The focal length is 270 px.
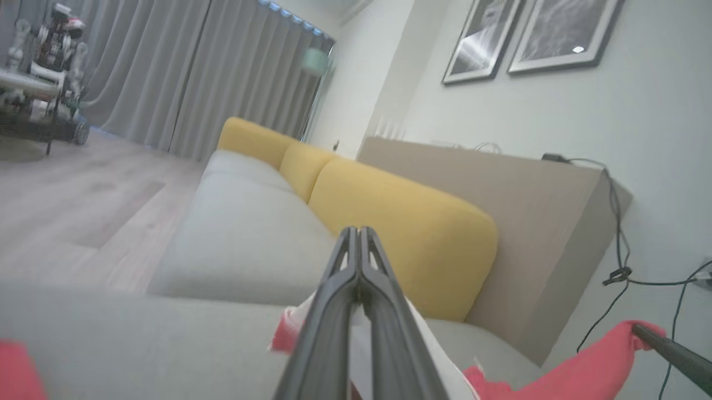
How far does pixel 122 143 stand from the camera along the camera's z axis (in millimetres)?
2812

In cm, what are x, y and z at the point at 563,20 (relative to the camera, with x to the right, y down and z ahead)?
(90.7, -84.2, 113.7)

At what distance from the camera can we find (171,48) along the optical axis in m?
2.952

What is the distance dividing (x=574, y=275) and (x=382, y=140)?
129.2cm

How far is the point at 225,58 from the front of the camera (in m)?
3.191

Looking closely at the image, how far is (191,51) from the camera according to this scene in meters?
3.031

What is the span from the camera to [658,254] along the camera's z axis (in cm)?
73.3

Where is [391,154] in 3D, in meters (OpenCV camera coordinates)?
(0.213, -0.353, 1.660)

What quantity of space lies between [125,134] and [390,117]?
10.024 ft

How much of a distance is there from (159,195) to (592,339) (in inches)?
92.47

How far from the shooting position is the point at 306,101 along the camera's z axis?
3.696 m

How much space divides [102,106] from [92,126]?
9.88 inches

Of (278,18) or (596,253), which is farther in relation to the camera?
(278,18)

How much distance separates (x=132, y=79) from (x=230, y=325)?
376.8cm

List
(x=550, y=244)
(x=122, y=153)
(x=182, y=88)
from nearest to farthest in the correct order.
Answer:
(x=550, y=244) → (x=122, y=153) → (x=182, y=88)

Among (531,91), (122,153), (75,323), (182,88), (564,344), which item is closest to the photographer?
(75,323)

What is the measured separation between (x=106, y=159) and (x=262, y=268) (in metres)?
2.342

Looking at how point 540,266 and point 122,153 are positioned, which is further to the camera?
point 122,153

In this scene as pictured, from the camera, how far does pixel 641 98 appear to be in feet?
2.811

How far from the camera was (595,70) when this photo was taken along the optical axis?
1.004 metres

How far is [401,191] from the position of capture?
964 millimetres

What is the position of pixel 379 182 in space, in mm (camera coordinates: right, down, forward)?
(95, -121, 1113)

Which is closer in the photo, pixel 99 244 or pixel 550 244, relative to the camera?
pixel 550 244
